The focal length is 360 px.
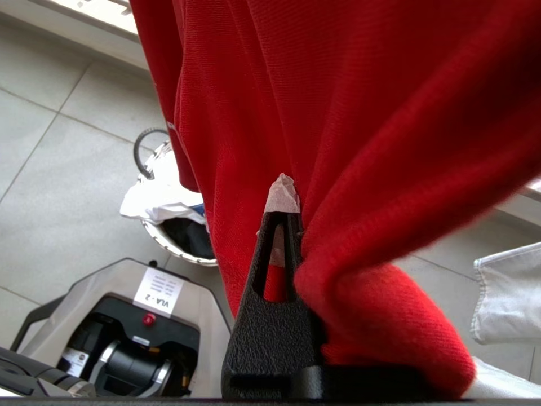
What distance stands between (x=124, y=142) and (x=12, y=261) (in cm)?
51.7

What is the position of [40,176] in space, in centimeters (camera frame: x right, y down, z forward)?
(-77.7, -8.9, 122.6)

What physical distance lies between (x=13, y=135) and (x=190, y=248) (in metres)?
0.857

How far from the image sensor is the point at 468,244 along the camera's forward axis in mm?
1220

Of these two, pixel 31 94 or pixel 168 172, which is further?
pixel 31 94

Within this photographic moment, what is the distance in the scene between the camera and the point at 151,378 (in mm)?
855

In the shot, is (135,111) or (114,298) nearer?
(114,298)

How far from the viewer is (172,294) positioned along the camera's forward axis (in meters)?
0.925

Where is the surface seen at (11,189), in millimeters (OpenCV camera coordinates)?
(-869, -46, 1215)

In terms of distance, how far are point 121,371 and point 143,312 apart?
14.0 cm

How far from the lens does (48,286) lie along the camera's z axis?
3.693 feet

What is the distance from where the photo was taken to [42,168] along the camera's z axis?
1.234 meters

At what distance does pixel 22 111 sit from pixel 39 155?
0.632ft

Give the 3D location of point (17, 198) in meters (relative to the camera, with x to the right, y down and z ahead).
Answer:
(-0.842, -0.016, 1.206)

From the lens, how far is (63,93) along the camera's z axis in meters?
1.310

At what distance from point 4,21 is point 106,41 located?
0.549m

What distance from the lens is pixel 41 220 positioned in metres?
1.184

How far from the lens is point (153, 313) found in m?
0.909

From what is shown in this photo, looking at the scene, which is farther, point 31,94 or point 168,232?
point 31,94

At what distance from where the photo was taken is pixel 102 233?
1169mm

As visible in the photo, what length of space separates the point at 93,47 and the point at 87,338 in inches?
37.14
